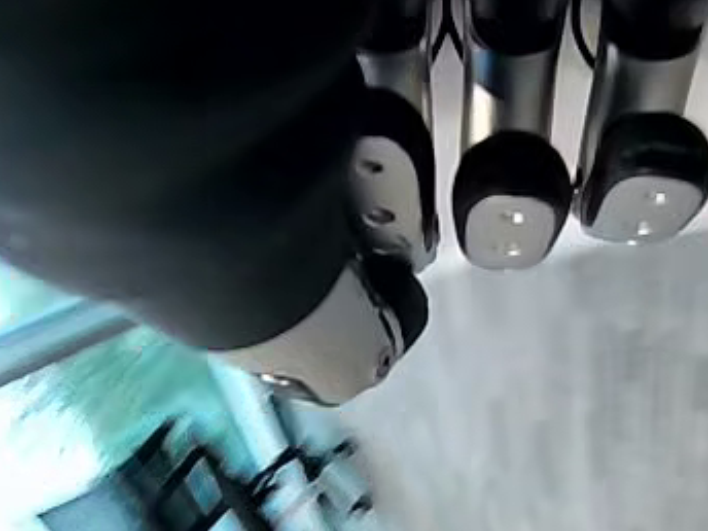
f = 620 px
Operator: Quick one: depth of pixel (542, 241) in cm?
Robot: Roughly 10 cm.
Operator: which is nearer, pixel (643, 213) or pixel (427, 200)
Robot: Pixel (643, 213).
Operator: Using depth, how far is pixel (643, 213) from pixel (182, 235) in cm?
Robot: Roughly 7 cm.
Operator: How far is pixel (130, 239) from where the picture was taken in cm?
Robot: Roughly 8 cm.
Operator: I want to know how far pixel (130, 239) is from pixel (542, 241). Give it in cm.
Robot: Roughly 6 cm.
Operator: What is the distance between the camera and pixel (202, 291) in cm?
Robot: Roughly 9 cm.
